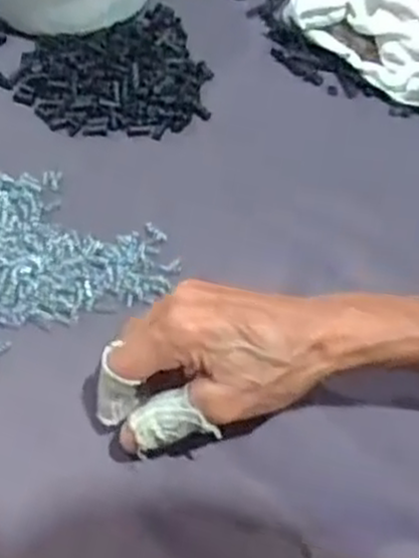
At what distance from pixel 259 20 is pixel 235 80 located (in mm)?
76

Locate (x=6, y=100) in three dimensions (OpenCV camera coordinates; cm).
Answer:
(-15.1, -13.3, 55.7)

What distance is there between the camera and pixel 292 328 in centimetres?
37.8

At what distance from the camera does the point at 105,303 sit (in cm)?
46.0

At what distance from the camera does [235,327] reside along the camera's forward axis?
1.216ft

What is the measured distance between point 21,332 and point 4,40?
0.275m

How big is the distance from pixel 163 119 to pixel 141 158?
33 mm

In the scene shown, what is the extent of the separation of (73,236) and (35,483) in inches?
6.10

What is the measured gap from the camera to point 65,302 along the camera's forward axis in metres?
0.455

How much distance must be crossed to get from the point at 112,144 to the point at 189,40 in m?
0.121

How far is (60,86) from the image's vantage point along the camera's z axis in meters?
0.558

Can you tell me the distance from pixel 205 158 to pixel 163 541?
26.9cm

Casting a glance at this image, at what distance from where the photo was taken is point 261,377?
1.209ft

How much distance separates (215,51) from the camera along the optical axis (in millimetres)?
597

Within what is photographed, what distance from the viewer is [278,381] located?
14.60 inches

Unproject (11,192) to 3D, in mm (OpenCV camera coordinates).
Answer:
(-130, -57, 498)

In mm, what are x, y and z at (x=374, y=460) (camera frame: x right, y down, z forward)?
(82, 92, 425)

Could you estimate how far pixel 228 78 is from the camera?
58.5 centimetres
